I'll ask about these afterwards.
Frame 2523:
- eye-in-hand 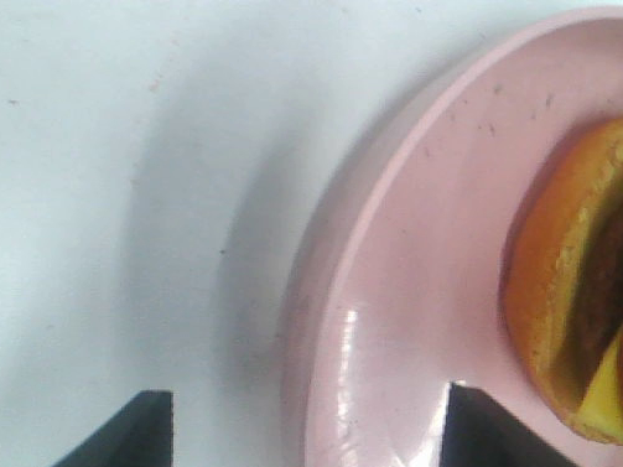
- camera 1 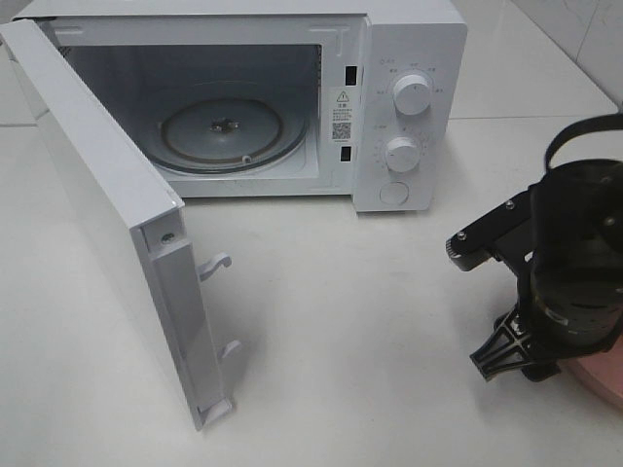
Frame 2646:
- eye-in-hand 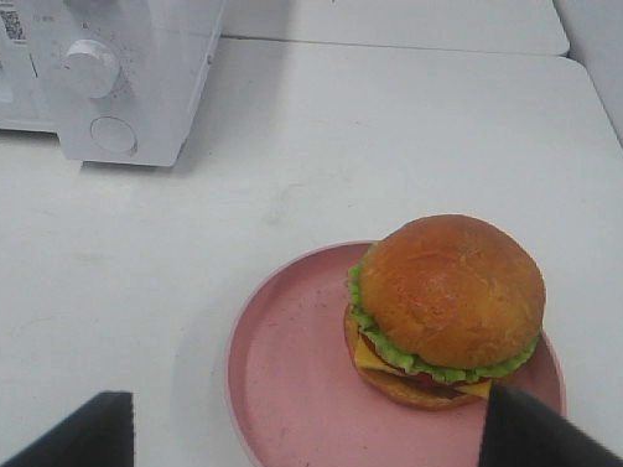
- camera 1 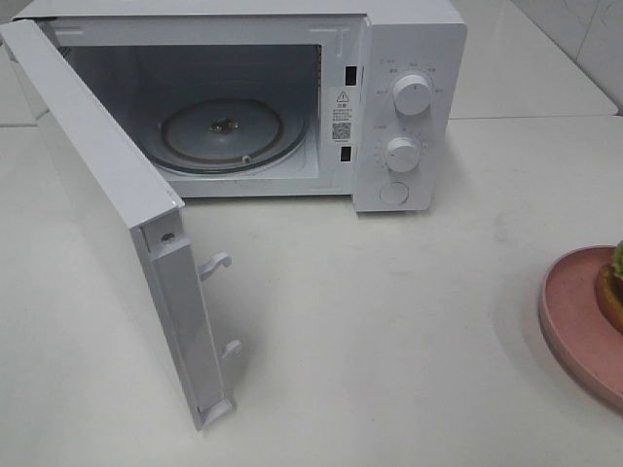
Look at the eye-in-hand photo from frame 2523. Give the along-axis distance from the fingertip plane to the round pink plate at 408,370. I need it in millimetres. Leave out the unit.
63

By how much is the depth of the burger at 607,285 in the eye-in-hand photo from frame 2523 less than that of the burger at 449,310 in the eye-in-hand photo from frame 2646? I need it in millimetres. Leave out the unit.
162

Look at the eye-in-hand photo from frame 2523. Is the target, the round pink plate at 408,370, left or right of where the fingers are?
right

